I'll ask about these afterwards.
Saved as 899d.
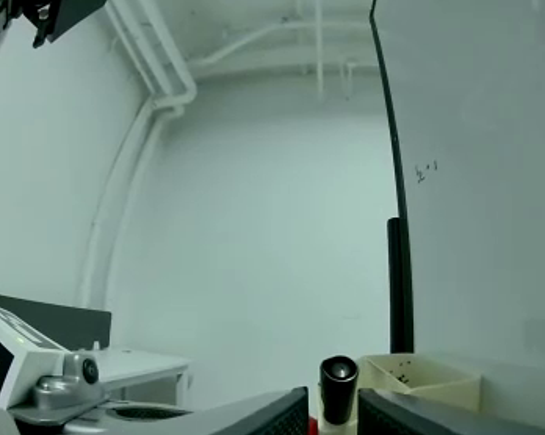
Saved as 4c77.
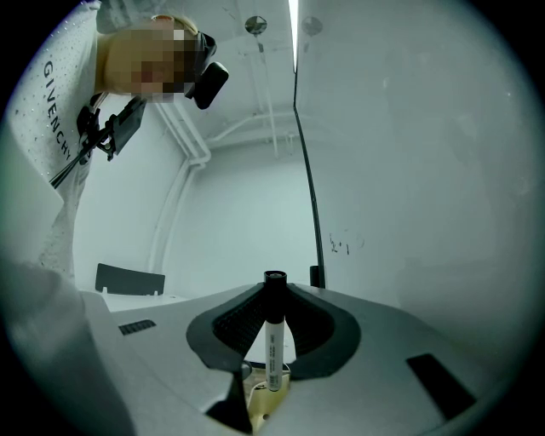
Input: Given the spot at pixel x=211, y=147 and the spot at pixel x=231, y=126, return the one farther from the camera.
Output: spot at pixel x=211, y=147
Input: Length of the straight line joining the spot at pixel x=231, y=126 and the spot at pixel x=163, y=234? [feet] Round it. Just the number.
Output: 6
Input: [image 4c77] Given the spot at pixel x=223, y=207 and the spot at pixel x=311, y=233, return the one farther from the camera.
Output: spot at pixel x=223, y=207
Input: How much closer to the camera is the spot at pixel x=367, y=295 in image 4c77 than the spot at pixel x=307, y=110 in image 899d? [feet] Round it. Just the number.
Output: 7
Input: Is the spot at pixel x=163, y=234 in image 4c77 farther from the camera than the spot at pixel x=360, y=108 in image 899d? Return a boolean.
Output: False
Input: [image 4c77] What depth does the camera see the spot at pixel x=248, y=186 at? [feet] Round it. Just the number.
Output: 6
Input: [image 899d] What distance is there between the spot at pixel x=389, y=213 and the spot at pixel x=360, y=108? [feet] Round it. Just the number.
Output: 4
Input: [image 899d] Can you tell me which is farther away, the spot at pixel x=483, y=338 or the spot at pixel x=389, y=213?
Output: spot at pixel x=389, y=213
